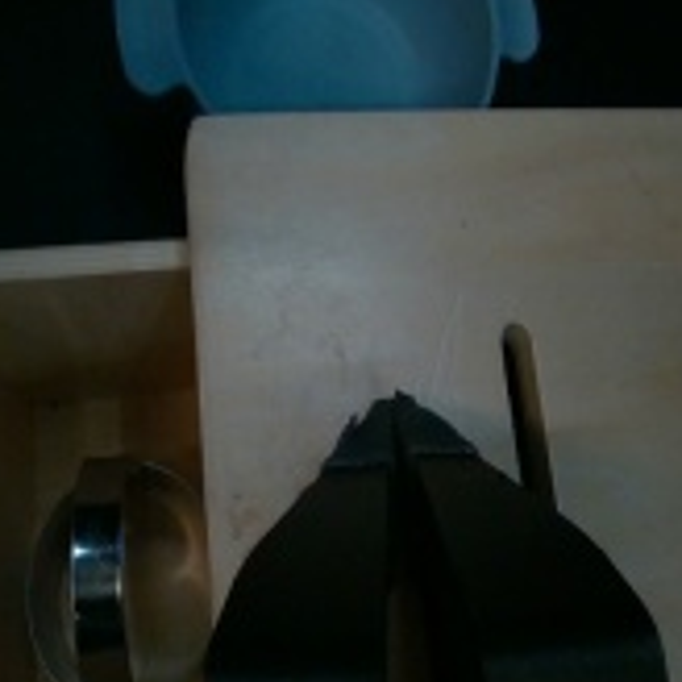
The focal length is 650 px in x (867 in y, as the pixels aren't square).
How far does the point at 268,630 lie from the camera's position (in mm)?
75

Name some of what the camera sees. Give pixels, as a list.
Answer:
- pale wooden box [580, 322]
- cutter [110, 596]

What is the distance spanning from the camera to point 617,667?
69mm

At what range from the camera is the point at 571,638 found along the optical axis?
71mm

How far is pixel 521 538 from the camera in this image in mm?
90

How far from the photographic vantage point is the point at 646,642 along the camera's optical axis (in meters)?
0.070

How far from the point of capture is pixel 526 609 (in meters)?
0.075

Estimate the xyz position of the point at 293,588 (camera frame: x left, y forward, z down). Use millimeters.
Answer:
(6, 83, 24)

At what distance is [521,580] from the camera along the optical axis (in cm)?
8.1

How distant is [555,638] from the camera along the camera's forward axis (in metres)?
0.071
